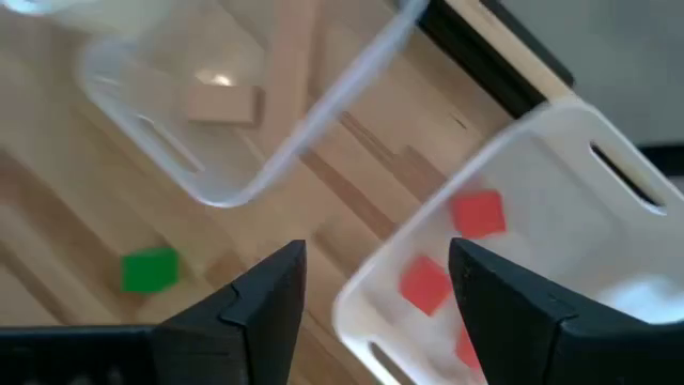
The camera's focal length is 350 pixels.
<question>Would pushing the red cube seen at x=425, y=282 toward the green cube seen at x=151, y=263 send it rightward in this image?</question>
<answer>No.</answer>
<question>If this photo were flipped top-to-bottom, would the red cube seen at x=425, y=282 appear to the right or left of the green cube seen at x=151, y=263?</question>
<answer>Right.</answer>
